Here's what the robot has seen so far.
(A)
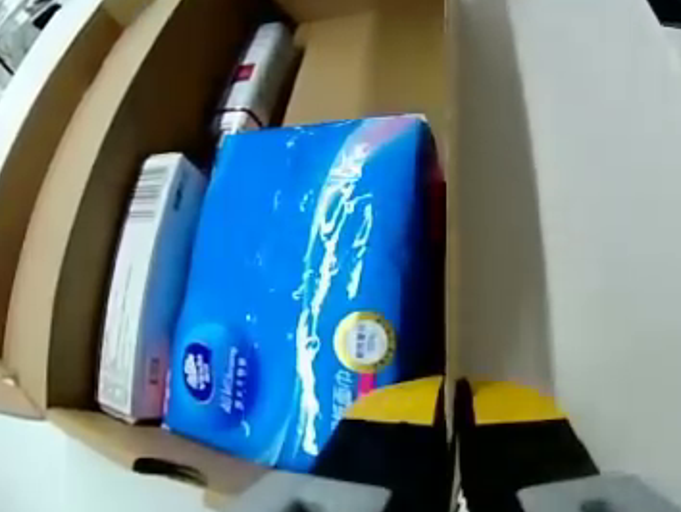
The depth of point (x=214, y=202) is 16.7 centimetres.
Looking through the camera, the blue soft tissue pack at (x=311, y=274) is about 13.5 centimetres away.
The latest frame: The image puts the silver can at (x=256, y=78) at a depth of 22.8 centimetres.
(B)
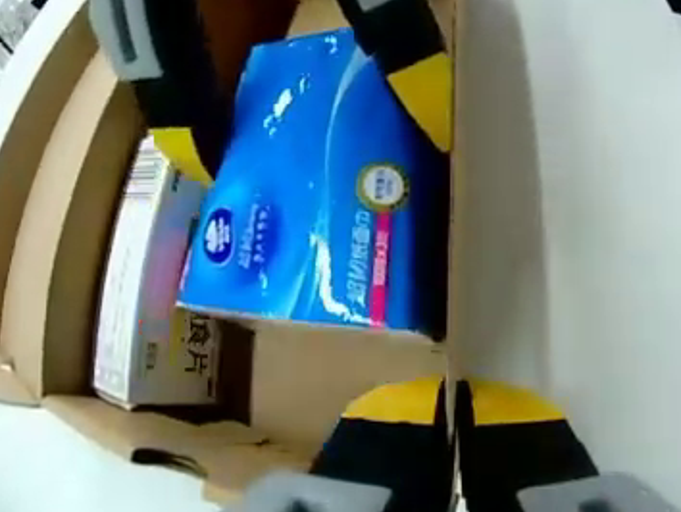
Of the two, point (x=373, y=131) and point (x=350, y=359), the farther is point (x=350, y=359).
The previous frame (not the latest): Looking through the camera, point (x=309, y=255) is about 13.8 centimetres away.
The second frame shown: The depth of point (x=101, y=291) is 16.2 centimetres.
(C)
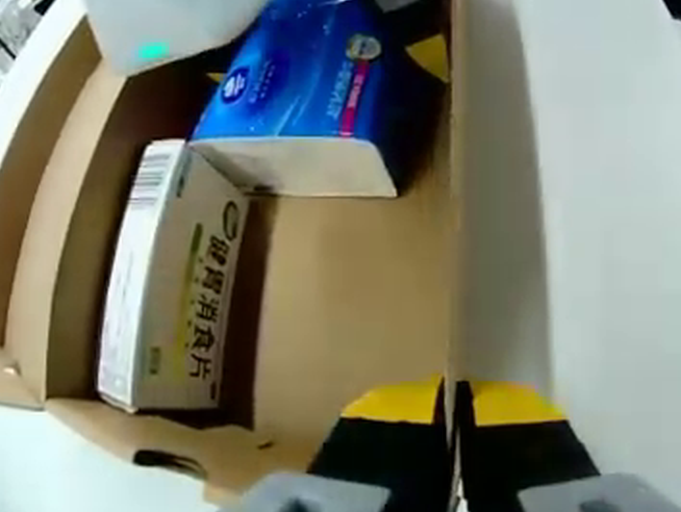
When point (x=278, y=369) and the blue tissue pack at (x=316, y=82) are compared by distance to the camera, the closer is the blue tissue pack at (x=316, y=82).
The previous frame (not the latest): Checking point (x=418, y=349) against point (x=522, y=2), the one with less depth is point (x=418, y=349).
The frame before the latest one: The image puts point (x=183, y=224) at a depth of 17.9 centimetres.
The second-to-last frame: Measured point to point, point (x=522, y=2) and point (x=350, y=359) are 24.1 centimetres apart.
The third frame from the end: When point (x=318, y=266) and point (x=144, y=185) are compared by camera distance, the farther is point (x=144, y=185).
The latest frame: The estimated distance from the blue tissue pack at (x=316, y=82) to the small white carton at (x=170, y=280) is 10.9 centimetres.
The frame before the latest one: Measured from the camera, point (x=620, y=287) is 14.9 centimetres away.
